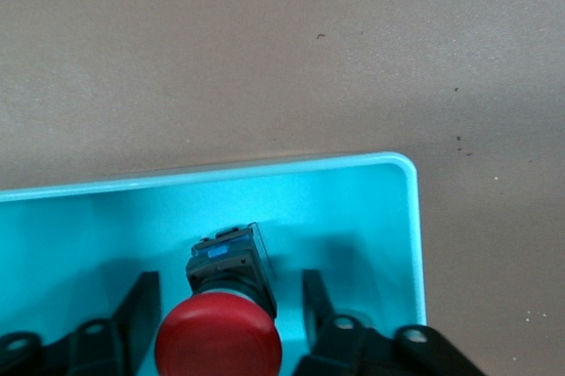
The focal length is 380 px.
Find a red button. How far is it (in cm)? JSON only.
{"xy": [218, 334], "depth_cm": 10.8}
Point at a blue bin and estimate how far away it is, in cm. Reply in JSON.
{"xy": [53, 256], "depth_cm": 14.9}
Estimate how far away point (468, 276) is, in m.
0.18
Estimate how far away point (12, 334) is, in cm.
10.6
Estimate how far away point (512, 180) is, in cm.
18.0
